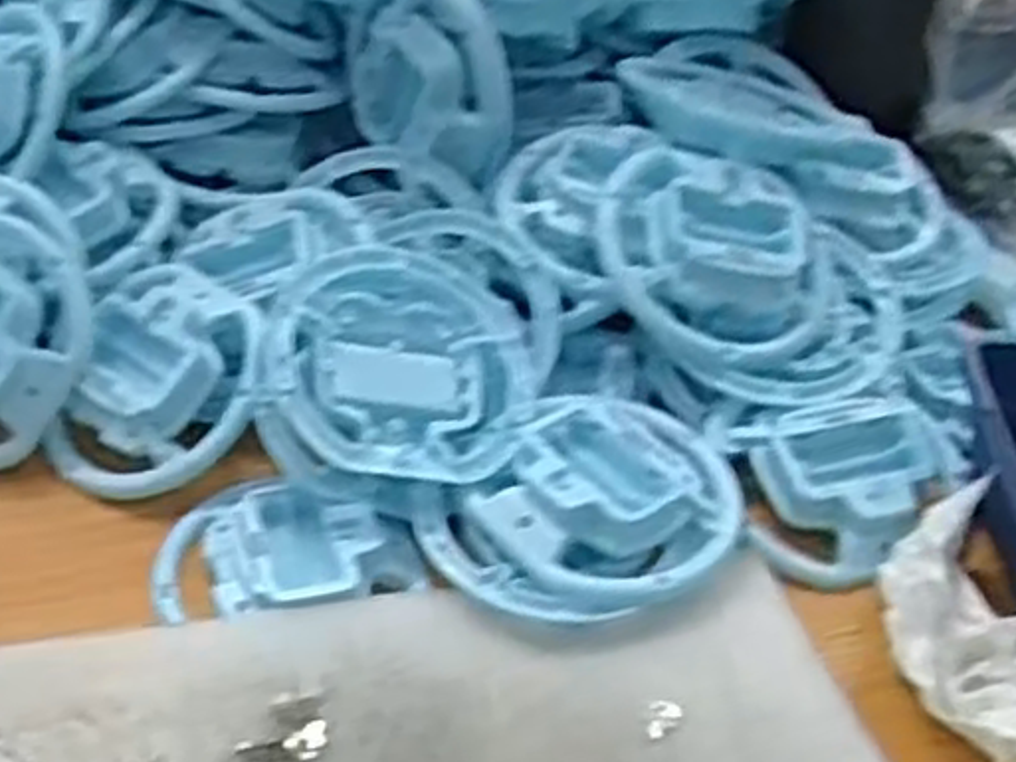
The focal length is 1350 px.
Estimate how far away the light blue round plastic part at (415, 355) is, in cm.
52.6
